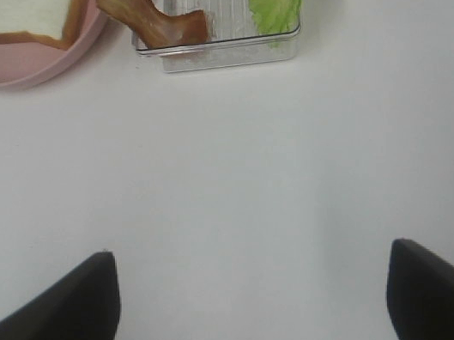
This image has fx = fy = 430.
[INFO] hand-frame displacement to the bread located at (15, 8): 19.4 cm to the left, then 6.5 cm up, then 30.5 cm forward
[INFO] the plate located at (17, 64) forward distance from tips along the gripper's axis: 29.6 cm
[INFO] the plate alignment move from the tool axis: 19.8 cm to the left, then 1.8 cm up
